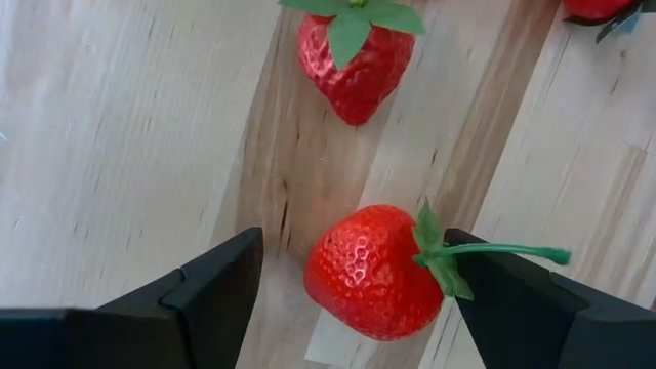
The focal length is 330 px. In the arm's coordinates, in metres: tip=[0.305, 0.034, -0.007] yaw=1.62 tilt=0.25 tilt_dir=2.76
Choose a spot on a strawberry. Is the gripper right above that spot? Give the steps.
Strawberry: at (371, 271)
Spot straight below the gripper: (361, 246)
Error right in the picture ≈ -0.002 m
Error up in the picture ≈ 0.001 m
Picture right, in the arm's axes = (cos(yaw), sin(yaw)) = (cos(1.62), sin(1.62)) = (-0.049, 0.999)
Picture up, in the arm's axes = (-sin(yaw), cos(yaw)) = (-0.999, -0.049)
Move = error right * picture right + error up * picture up = -0.002 * (-0.049, 0.999) + 0.001 * (-0.999, -0.049) = (-0.001, -0.002) m
Target = tip + move = (0.305, 0.034) + (-0.001, -0.002) = (0.304, 0.032) m
Length of the move = sqrt((-0.001)^2 + (-0.002)^2) = 0.002 m
Lined up (within 0.02 m)? 0.002 < 0.02, so yes
